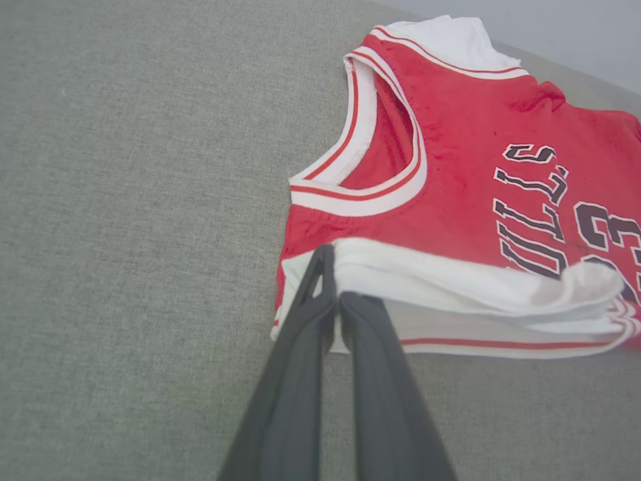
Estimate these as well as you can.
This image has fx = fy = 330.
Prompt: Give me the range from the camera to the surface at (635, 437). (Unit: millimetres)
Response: Somewhere near 196 mm.

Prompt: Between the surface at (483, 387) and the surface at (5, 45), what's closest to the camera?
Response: The surface at (483, 387) is closest.

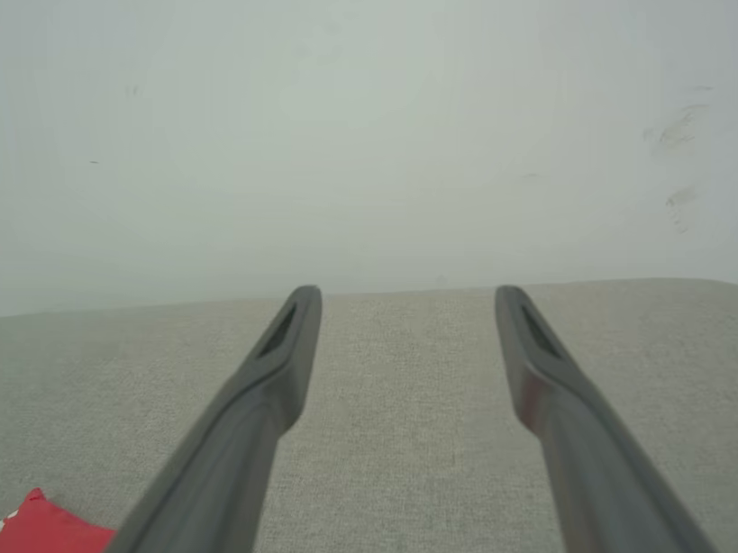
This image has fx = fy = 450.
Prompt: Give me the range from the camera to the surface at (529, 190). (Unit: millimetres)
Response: Somewhere near 615 mm.

